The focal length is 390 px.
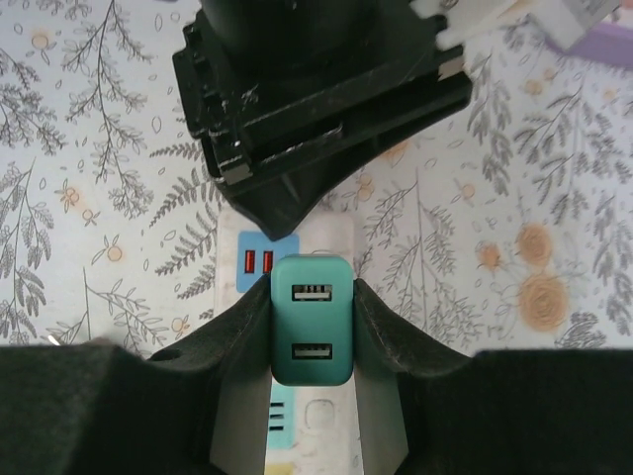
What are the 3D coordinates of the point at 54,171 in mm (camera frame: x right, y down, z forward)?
(-157, -38, 229)

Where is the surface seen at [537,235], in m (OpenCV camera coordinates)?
(0.161, -0.001, 0.284)

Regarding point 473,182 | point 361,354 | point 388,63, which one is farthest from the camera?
point 473,182

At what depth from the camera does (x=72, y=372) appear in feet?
0.109

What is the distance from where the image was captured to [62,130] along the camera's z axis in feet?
0.760

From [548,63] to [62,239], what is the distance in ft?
1.190

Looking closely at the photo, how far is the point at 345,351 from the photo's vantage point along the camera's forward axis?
7.9cm

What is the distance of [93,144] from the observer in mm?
234

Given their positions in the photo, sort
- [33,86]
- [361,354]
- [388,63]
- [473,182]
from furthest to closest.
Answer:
1. [473,182]
2. [33,86]
3. [388,63]
4. [361,354]

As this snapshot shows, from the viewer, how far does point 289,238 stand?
0.722 ft

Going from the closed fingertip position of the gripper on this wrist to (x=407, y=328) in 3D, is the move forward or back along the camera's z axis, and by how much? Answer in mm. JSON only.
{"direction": "back", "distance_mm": 58}

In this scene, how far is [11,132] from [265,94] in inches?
7.61

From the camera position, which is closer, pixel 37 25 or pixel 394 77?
pixel 394 77

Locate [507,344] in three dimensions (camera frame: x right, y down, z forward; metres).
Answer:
(0.134, 0.077, 0.273)

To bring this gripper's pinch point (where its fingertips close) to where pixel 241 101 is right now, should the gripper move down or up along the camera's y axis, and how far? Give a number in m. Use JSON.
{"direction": "up", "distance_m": 0.063}

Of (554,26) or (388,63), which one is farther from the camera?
(554,26)

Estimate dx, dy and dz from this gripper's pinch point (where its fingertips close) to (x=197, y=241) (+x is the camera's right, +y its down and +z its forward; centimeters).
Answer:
(-7.3, -1.5, 9.1)

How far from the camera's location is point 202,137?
13.5cm

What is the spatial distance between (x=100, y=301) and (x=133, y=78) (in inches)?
5.44

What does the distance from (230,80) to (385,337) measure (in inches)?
3.86

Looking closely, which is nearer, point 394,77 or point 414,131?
point 394,77

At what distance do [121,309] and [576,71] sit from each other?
370 mm

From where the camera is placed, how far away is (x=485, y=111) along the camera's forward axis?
285mm

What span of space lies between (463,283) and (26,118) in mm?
296

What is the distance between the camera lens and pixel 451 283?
0.882ft

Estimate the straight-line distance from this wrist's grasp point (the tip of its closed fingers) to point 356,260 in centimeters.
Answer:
11.2

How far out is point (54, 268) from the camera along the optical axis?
22.4 centimetres
